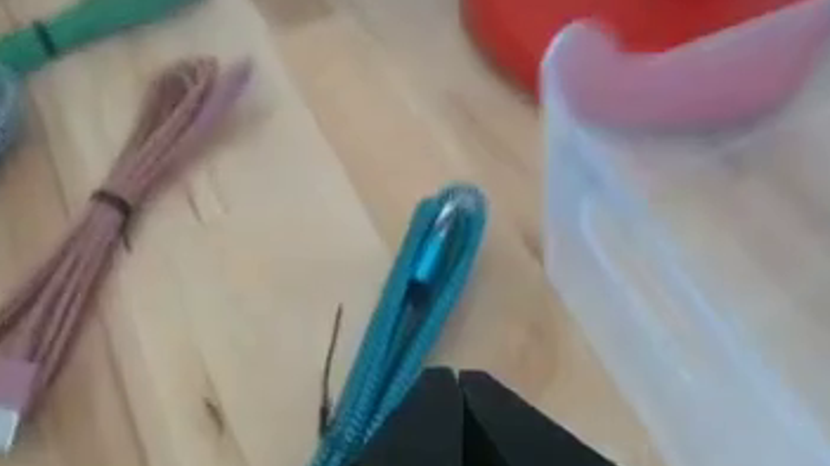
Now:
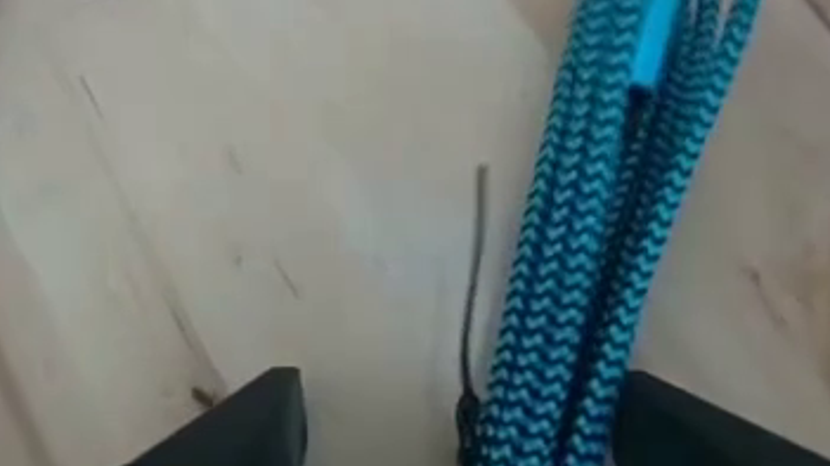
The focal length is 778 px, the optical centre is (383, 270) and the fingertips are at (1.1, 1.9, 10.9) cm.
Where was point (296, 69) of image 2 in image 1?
[271, 263]
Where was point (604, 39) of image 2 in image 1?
[407, 259]
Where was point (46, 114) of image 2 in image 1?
[157, 279]
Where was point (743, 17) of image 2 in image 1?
[472, 250]
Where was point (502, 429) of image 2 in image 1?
[335, 418]
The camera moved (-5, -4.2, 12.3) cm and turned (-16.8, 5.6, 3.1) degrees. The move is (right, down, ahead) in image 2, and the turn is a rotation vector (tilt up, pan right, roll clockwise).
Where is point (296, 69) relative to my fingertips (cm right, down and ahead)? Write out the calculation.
Match in image 1: (271, 263)
Lens distortion: small
Corrected for the turn = (271, 263) rotated by (16.8, -5.6, -3.1) degrees = (178, 34)
Shift in x = 178 − 296 = -118 px
Pixels from centre = 178 − 383 = -205 px
Depth = (focal length × move right − pixels from centre × move ahead) ÷ shift = (778 × (-5) − (-205) × 12.3) ÷ (-118) = (-3890 − (-2521.5)) ÷ (-118) = -1368.5 ÷ (-118) = 11.6 cm
Right of the camera = (x − centre x) × depth ÷ focal length = (296 − 383) × 11.6 ÷ 778 = -1.3 cm
Down from the camera = (y − centre y) × depth ÷ focal length = (69 − 270) × 11.6 ÷ 778 = -3.0 cm
Offset = (right, down, depth) − fingertips = (-1.3, -3.0, 11.6) − (1.1, 1.9, 10.9) = (-2.4, -4.9, 0.7) cm
Between the fingers? no
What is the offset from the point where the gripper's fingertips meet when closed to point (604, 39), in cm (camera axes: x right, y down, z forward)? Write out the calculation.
Match in image 1: (407, 259)
Lens distortion: small
Corrected for the turn = (407, 259) rotated by (16.8, -5.6, -3.1) degrees = (323, 23)
Shift in x = 323 − 604 = -281 px
Pixels from centre = 323 − 383 = -60 px
Depth = (focal length × move right − pixels from centre × move ahead) ÷ shift = (778 × (-5) − (-60) × 12.3) ÷ (-281) = (-3890 − (-738)) ÷ (-281) = -3152 ÷ (-281) = 11.2 cm
Right of the camera = (x − centre x) × depth ÷ focal length = (604 − 383) × 11.2 ÷ 778 = 3.2 cm
Down from the camera = (y − centre y) × depth ÷ focal length = (39 − 270) × 11.2 ÷ 778 = -3.3 cm
Offset = (right, down, depth) − fingertips = (3.2, -3.3, 11.2) − (1.1, 1.9, 10.9) = (2.1, -5.2, 0.3) cm
Between the fingers? no
